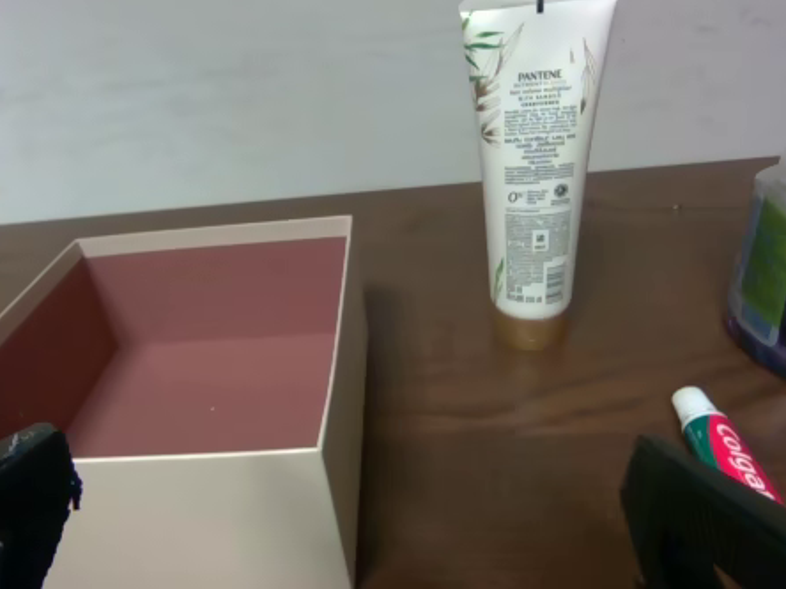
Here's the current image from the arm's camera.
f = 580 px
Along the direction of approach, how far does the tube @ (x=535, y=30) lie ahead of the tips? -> Around 0.242 metres.
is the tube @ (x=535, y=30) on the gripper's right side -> Yes.
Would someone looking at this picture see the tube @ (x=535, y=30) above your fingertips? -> Yes.
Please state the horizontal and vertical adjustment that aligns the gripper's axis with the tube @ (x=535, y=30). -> 0.097 metres right; 0.060 metres up.
